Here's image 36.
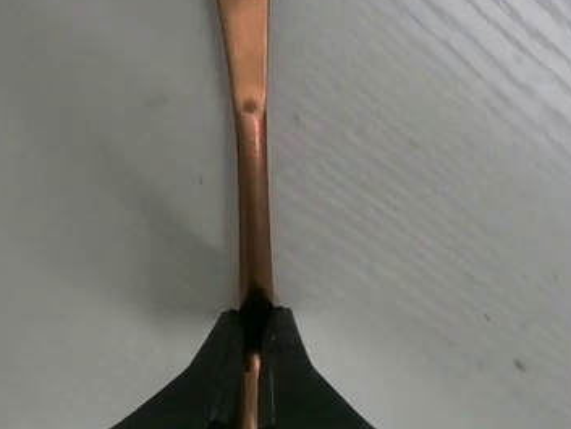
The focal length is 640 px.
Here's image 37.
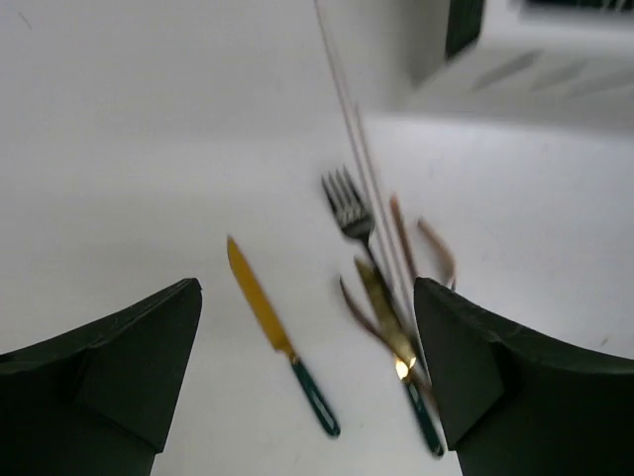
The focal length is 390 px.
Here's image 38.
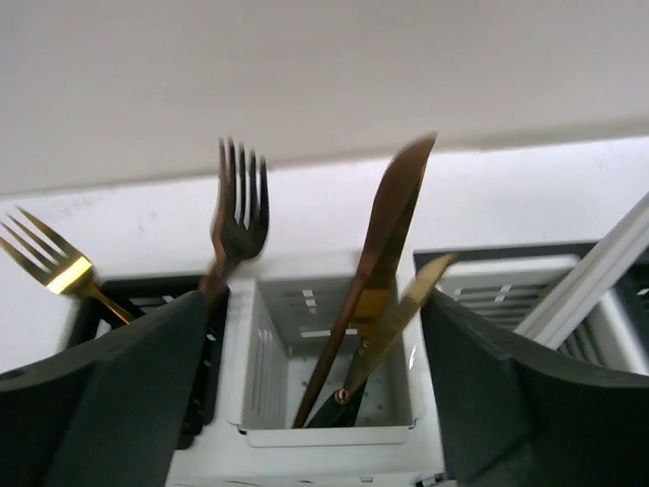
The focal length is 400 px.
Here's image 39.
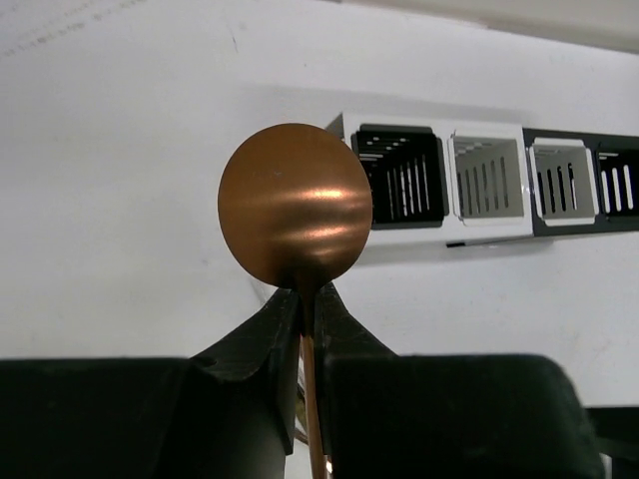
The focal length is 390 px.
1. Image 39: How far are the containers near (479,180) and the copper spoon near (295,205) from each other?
0.335 m
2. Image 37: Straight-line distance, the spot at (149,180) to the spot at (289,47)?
Looks like 0.149 m.
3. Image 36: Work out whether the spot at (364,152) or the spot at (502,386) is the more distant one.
The spot at (502,386), by depth.
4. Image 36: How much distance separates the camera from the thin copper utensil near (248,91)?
I'd estimate 0.132 m.
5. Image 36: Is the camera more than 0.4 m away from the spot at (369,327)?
No
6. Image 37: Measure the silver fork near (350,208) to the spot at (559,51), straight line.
Somewhere around 0.168 m.
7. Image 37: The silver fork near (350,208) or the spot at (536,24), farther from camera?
I'd go with the silver fork near (350,208).
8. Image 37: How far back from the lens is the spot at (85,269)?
0.320 m.
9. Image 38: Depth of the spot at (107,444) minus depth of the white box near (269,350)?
About -0.150 m.
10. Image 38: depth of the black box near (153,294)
It's roughly 0.223 m from the lens.
